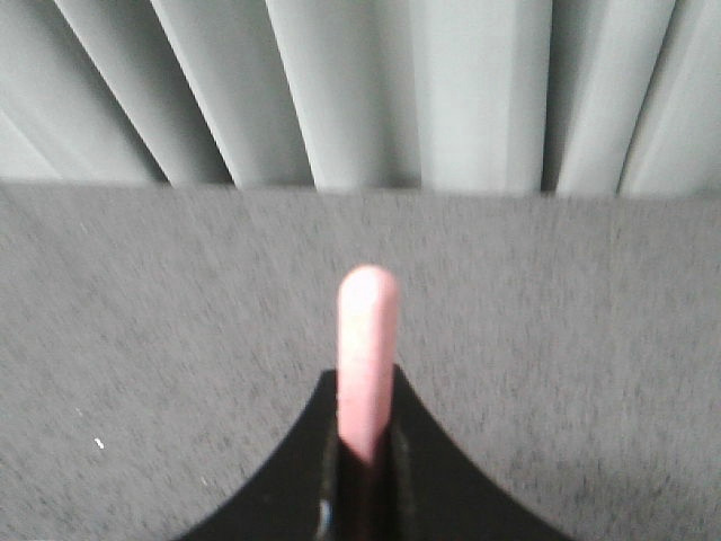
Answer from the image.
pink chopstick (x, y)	(368, 339)
